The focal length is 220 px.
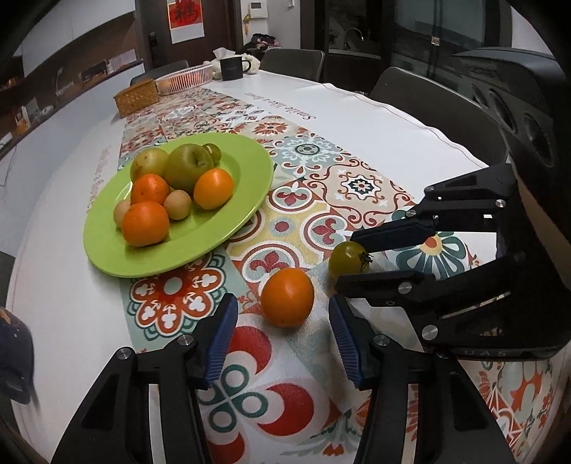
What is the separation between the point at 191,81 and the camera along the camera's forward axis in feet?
2.01

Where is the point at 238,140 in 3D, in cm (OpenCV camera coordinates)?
(-5.4, -12.5, 24.3)

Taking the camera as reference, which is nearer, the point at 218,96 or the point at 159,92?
the point at 218,96

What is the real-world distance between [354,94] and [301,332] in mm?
586

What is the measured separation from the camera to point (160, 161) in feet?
0.61

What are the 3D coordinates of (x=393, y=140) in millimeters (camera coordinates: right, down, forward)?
(178, -164, 293)

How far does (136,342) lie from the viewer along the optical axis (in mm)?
121

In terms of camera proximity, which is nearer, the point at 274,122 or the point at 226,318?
the point at 226,318

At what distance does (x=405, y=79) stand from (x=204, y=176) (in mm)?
540

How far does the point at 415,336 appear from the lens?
120 mm

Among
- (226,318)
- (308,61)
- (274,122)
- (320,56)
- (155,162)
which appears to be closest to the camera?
(226,318)

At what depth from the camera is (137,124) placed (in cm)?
42.6

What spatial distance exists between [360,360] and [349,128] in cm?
34.2

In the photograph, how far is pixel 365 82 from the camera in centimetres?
183.8

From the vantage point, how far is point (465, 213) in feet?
0.31

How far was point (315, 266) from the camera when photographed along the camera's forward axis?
6.22 inches

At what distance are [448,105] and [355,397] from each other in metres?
0.57
